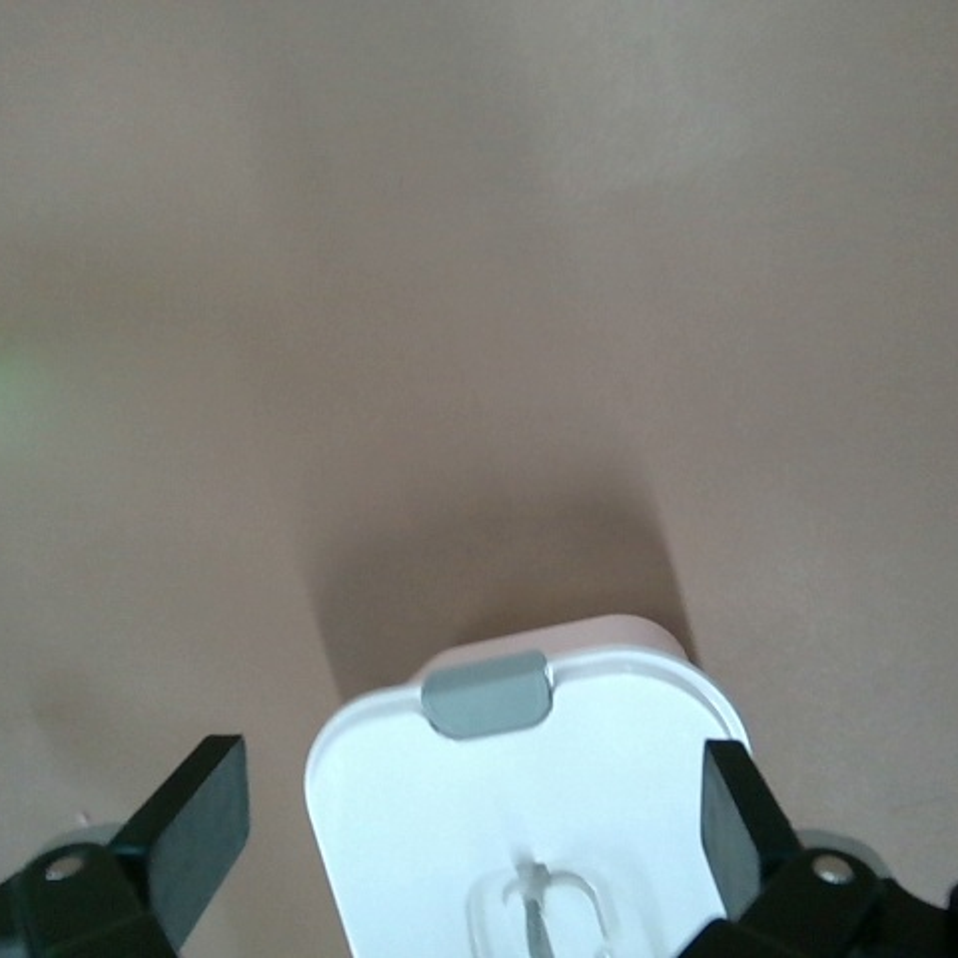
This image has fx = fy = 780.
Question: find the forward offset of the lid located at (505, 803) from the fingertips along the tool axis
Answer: 0.221 meters

